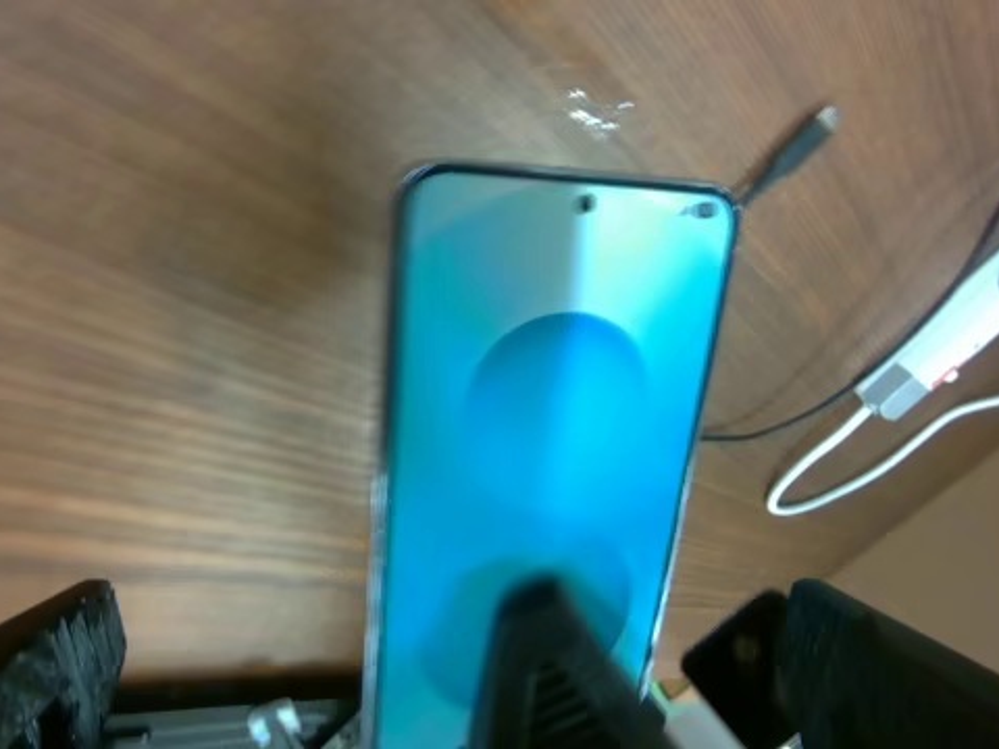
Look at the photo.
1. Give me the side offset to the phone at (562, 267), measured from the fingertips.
Right: 2.0 cm.
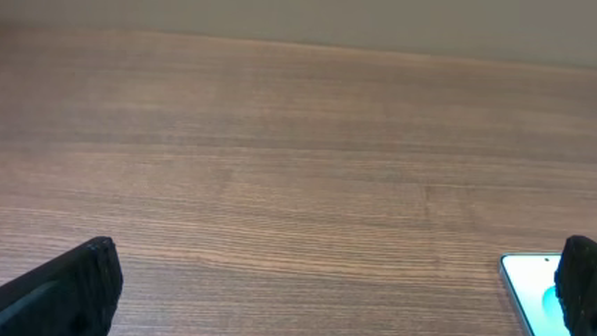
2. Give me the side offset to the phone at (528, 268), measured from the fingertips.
Right: 13.1 cm.
